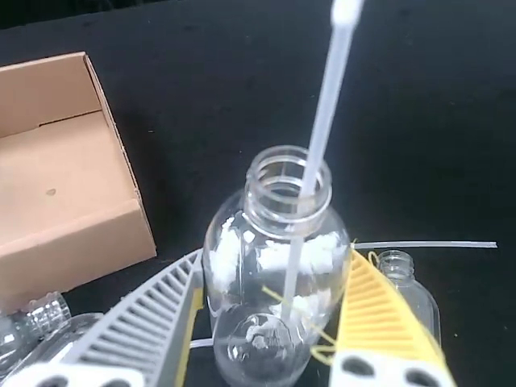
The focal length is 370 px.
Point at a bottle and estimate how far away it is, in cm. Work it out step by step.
Pixel: (262, 350)
Edges: (203, 266), (347, 266)
Size in pixels = 347 - 203 = 144 px
Physical size ≈ 4.1 cm
Distance = focal length * physical size / size in pixels = 370 * 4.1 / 144 = 10.5 cm
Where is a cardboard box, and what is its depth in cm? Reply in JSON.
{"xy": [67, 121], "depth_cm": 30.5}
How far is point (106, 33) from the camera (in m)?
0.401
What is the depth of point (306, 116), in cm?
32.5
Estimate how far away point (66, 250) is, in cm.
19.0
